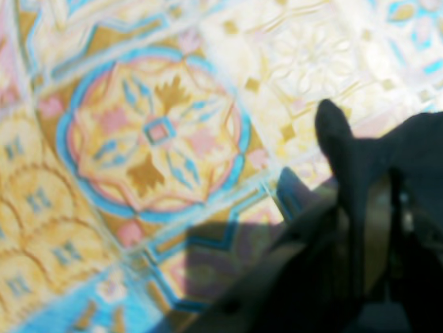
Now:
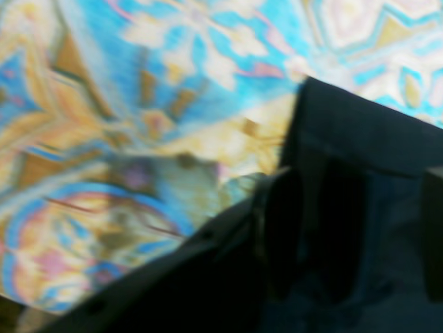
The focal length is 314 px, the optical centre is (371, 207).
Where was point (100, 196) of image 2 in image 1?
out of view
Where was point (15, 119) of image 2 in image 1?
out of view
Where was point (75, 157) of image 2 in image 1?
out of view
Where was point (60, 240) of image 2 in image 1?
out of view
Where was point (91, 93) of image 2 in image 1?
out of view
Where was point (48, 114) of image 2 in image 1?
out of view
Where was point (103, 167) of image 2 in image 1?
out of view
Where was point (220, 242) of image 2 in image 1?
on the gripper
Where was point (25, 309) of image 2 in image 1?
out of view
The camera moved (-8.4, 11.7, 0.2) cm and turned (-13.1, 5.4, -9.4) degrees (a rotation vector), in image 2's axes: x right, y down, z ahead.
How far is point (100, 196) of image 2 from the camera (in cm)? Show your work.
In image 1: out of view, so can't triangulate
Estimated depth ≈ 14.1 cm
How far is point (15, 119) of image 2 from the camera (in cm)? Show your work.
In image 1: out of view, so can't triangulate
Estimated depth ≈ 12.8 cm
